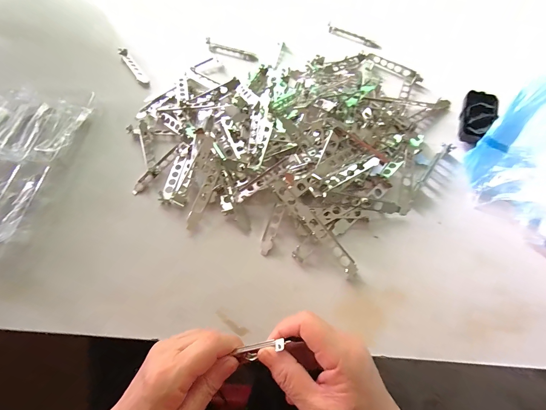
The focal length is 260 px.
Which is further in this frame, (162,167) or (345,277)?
(162,167)

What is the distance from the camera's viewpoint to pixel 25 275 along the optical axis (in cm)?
38.5

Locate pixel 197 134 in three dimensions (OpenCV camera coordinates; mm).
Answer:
(-122, -114, 424)

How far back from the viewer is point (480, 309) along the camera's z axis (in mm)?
332

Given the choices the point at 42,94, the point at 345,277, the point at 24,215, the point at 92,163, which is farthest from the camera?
the point at 42,94

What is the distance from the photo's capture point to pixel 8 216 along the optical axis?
1.243 ft

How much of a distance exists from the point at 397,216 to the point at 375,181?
0.063 m

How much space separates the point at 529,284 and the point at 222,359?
39.3 cm

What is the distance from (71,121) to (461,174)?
67.7 centimetres

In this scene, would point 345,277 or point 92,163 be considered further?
point 92,163

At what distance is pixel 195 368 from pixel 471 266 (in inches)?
14.35

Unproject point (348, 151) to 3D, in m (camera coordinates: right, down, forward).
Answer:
(0.114, -0.082, 0.395)

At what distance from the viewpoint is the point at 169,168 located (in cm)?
43.9

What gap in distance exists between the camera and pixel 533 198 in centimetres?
37.8

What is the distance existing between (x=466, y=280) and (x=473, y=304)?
0.030 m

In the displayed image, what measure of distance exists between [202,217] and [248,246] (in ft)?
0.280

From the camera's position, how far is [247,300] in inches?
14.24

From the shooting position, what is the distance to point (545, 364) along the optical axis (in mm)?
301

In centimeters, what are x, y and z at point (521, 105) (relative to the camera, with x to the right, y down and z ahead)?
(33.6, -13.4, 35.2)

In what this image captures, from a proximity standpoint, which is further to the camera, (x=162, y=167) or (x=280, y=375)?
(x=162, y=167)

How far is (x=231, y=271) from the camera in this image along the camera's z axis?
37.2 centimetres

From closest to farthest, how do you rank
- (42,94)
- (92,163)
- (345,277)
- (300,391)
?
(300,391), (345,277), (92,163), (42,94)

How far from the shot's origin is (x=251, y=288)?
36.5 centimetres
